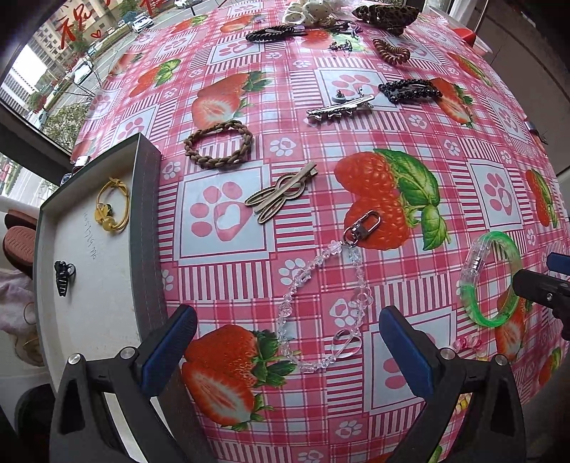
**Question:** what is distance of the spot at pixel <448, 152> to the camera
**Answer:** 14.7 cm.

**Question:** Would you say the spot at pixel <274, 301> lies more than 8 cm from where the camera is? Yes or no?
**Answer:** Yes.

**Question:** For this image, determine the depth of the spot at pixel <230, 71>.
**Answer:** 18.8 cm.

**Question:** What is the direct line distance between the spot at pixel <373, 349> and the spot at pixel <278, 147>?
**Answer:** 16.0 cm.

**Question:** the depth at the spot at pixel <278, 147>?
**Answer:** 15.8 cm.

**Question:** So how far away from us is the spot at pixel <130, 176> in this picture?
**Answer:** 16.2 cm.

